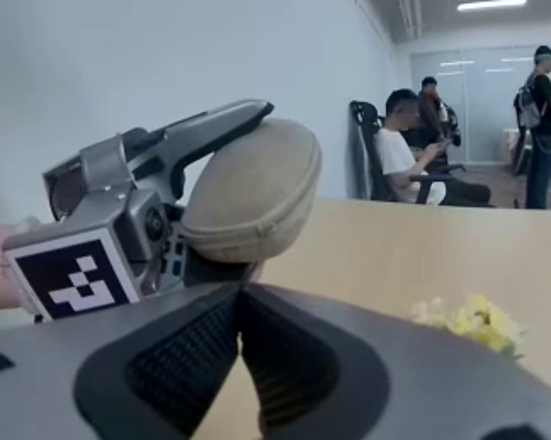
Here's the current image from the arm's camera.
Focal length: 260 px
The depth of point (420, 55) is 3.98 m.
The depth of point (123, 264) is 0.10 m.
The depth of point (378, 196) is 1.64 m.
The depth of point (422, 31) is 3.73 m.
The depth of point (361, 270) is 0.54 m.
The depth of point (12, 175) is 0.27 m.
